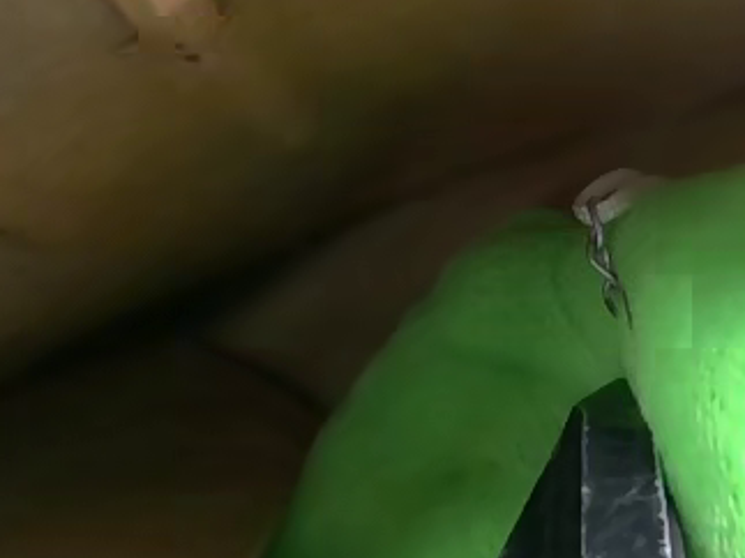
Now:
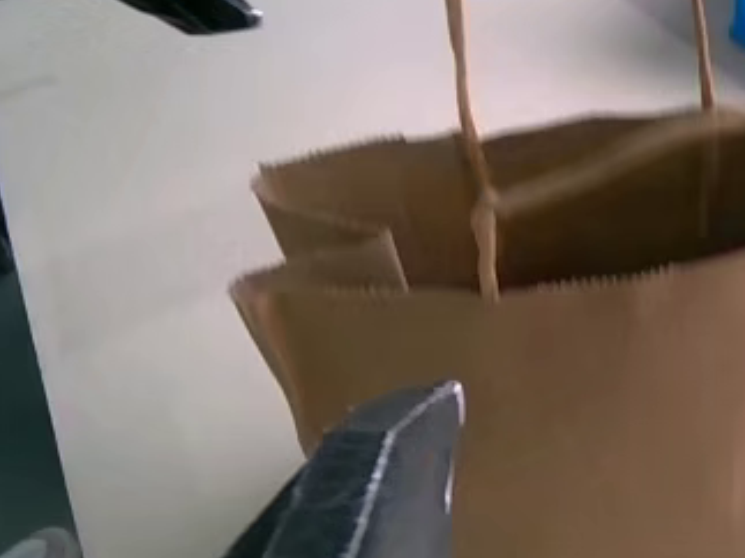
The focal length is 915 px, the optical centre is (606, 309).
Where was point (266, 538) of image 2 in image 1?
on the gripper
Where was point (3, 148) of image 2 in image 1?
out of view
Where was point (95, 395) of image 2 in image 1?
out of view
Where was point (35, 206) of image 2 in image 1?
out of view
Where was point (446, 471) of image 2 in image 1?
on the gripper
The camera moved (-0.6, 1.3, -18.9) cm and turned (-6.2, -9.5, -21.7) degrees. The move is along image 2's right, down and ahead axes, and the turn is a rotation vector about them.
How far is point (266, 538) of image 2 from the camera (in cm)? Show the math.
In image 1: it moves with the camera, so can't triangulate
Depth ≈ 6.7 cm
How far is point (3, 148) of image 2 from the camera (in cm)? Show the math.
In image 1: out of view, so can't triangulate
Depth ≈ 51.6 cm
